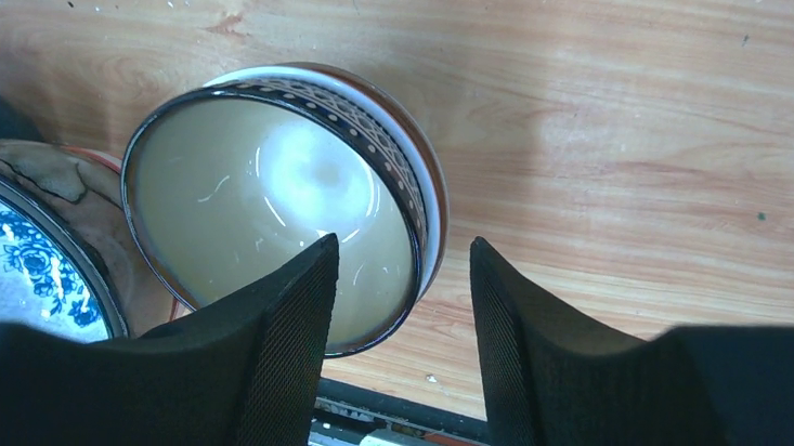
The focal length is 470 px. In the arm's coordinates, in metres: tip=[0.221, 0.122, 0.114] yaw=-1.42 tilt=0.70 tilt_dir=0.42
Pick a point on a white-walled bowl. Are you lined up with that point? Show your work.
White-walled bowl: at (434, 197)
Going straight down, the gripper lands at: (408, 237)
Offset right in the picture ≈ 0.005 m
Offset up in the picture ≈ 0.009 m
Picture right, in the arm's axes = (cos(yaw), sin(yaw)) = (cos(-1.42), sin(-1.42)) = (0.150, -0.989)
Picture up, in the arm's axes = (-sin(yaw), cos(yaw)) = (0.989, 0.150)
Move = offset right × picture right + offset up × picture up = 0.005 × (0.150, -0.989) + 0.009 × (0.989, 0.150) = (0.010, -0.004) m
New position = tip + move = (0.221, 0.122) + (0.010, -0.004) = (0.231, 0.118) m
Length of the move = √(0.010² + (-0.004)²) = 0.011 m
Lined up (within 0.02 m)? 0.011 < 0.02, so yes
